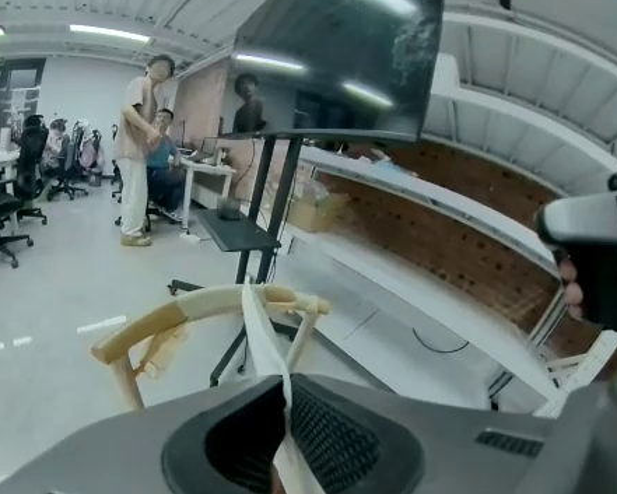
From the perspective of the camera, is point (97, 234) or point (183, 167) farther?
point (183, 167)

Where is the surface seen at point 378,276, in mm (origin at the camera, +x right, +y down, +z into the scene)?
(317, 128, 933)

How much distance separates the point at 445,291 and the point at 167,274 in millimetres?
1809

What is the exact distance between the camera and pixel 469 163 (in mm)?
1171

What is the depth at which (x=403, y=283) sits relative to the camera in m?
0.900

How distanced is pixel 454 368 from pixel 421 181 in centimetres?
116.3

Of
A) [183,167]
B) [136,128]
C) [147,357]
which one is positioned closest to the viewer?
[147,357]

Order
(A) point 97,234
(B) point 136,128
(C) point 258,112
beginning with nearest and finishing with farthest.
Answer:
1. (C) point 258,112
2. (B) point 136,128
3. (A) point 97,234

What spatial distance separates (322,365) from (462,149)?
5.074 feet

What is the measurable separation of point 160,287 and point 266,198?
928 millimetres

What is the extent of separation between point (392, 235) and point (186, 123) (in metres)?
4.191

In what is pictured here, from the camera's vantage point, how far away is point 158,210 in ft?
6.882

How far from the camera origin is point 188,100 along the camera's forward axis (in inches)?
136.14

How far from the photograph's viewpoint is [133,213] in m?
1.481

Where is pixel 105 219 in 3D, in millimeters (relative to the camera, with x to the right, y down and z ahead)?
(-2289, -408, 1814)

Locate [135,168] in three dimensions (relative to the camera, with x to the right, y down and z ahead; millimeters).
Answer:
(-1375, -689, 1371)

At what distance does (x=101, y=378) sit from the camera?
521 millimetres

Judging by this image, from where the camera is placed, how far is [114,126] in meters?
2.967

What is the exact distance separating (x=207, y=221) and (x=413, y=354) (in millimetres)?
1337

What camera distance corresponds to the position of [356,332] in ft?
3.809

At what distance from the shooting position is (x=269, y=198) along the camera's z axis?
4.305 ft

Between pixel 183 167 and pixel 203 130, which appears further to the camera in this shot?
pixel 203 130
